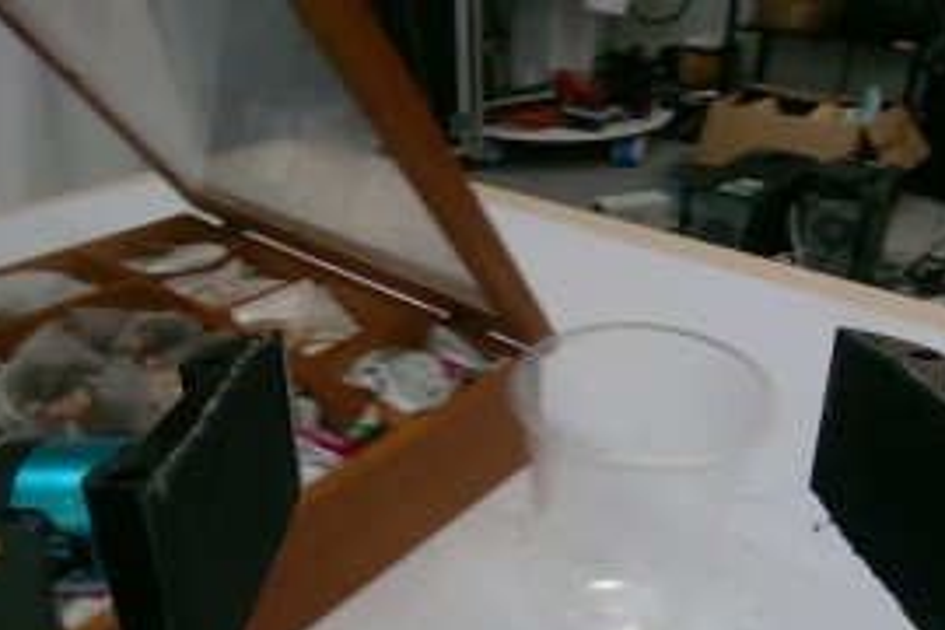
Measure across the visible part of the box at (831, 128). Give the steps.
Actual size ≈ 66.9 cm
Edges: (705, 127), (919, 130)
Size in pixels = √((919 - 705)² + (130 - 127)²) = 214 px
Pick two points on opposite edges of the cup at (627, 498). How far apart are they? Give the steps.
Actual size ≈ 5.3 cm
Edges: (533, 498), (736, 498)
Size in pixels = 736 - 533 = 203 px
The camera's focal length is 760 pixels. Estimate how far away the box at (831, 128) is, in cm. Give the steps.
Depth = focal length · actual size / size in pixels = 760 · 66.9 / 214 = 237.6 cm
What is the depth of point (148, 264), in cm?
38.0
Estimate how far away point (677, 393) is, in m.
0.236
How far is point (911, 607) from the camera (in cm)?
9.0
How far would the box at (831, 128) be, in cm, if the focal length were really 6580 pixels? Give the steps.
Depth = focal length · actual size / size in pixels = 6580 · 66.9 / 214 = 2057.0 cm
